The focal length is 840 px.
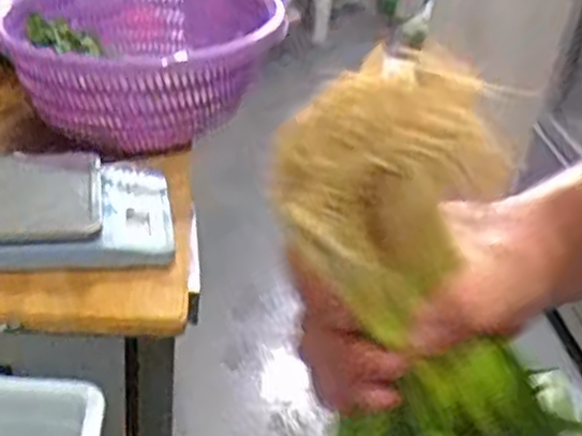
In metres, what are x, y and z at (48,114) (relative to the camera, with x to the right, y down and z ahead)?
(-0.274, -0.121, 0.937)

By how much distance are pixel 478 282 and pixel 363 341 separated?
0.169ft

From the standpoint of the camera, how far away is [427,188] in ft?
1.070

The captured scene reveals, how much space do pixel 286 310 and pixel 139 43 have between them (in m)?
1.179

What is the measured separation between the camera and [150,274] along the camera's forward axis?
0.782m

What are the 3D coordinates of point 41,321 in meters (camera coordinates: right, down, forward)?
(-0.221, 0.091, 0.719)

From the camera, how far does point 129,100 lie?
36.13 inches

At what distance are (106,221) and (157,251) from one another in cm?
5.6

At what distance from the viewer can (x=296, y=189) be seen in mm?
338

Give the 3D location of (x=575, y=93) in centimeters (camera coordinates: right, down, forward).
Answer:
(61.9, -27.1, 215.4)

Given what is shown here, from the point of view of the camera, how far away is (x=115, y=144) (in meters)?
0.975

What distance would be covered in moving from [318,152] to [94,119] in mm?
649

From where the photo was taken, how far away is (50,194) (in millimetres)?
825

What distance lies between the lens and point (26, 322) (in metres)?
0.711

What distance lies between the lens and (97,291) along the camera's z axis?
75.0cm

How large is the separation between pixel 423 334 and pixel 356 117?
0.308ft

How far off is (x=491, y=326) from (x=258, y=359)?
1761 mm

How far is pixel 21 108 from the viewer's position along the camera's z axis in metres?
1.037
